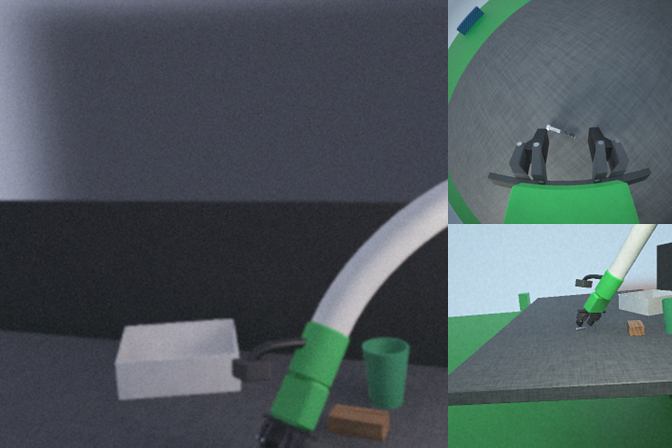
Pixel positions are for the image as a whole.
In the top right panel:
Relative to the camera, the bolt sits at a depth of 126 mm.
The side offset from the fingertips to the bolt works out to 9 mm left.
